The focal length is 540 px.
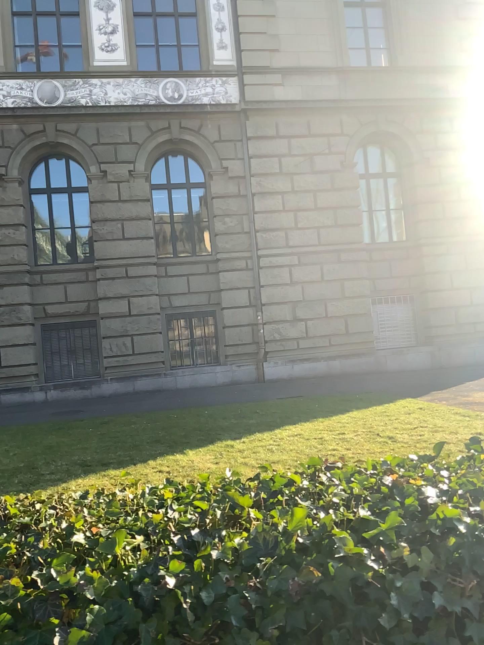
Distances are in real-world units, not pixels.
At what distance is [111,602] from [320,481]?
0.81m

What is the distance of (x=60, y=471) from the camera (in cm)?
475

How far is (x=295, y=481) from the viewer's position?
179 cm

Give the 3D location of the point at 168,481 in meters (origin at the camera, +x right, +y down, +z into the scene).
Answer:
(-0.25, 0.57, 1.83)

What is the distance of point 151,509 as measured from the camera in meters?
1.58

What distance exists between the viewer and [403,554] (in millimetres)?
1323

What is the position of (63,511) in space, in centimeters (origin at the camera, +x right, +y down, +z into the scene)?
(-54, 60, 164)

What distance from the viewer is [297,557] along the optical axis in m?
1.30

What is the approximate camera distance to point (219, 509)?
1571 mm

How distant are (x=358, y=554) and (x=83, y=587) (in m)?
0.66

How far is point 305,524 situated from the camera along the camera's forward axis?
56.2 inches

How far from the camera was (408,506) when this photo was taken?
1539mm

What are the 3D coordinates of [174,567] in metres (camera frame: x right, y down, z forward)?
(-0.16, 0.59, 1.26)

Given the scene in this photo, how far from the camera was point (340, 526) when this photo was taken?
4.72 ft
